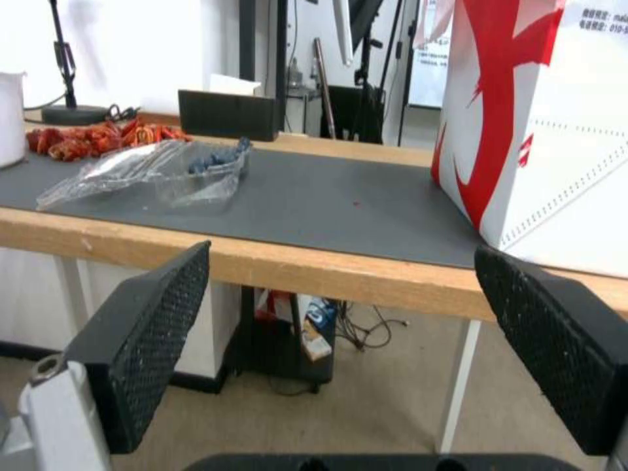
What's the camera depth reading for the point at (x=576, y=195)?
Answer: About 279 mm.
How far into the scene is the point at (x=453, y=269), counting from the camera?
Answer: About 282 mm.
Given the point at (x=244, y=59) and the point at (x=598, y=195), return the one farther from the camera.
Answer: The point at (x=244, y=59).
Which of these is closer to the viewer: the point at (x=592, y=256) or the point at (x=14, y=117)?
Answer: The point at (x=592, y=256).
